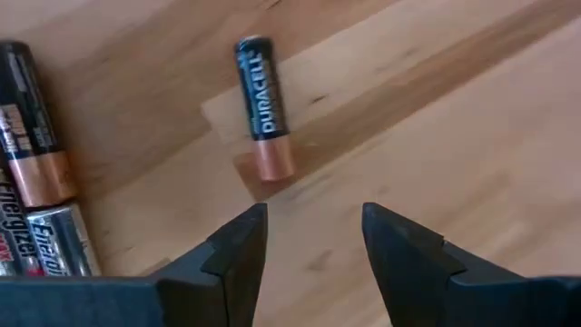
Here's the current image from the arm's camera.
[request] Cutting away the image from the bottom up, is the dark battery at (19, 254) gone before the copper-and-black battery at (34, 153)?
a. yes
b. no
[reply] a.
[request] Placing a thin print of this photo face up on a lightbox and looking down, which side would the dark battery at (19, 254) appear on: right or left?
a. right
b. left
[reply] b.
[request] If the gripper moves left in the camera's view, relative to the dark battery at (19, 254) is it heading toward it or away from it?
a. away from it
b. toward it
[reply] b.
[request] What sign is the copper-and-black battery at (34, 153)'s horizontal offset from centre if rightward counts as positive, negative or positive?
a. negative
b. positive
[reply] a.
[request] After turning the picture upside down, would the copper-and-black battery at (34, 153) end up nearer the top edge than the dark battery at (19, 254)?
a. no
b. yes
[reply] a.
